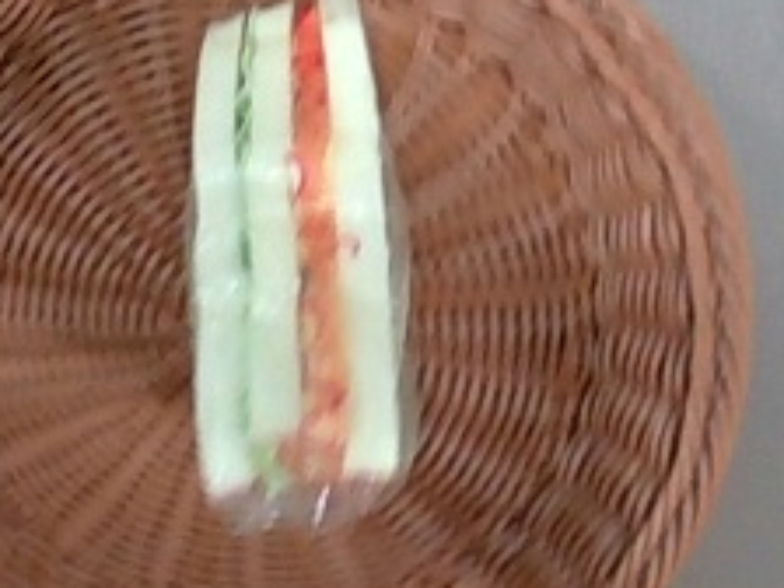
(1) Not the length, the width: how wide is the sandwich?
Solution: 55 mm
(2) Work out how far the sandwich is from the camera's viewpoint.
Solution: 341 mm
